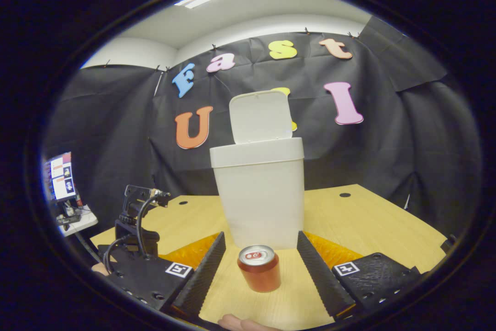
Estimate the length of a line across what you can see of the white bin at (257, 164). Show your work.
True size ≈ 17.4 cm
Edge pixels: (215, 176), (302, 167)
Size in pixels = sqrt((302 - 215)^2 + (176 - 167)^2) = 87 px
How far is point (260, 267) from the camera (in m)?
0.151
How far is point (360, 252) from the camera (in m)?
0.227
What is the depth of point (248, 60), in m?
0.718
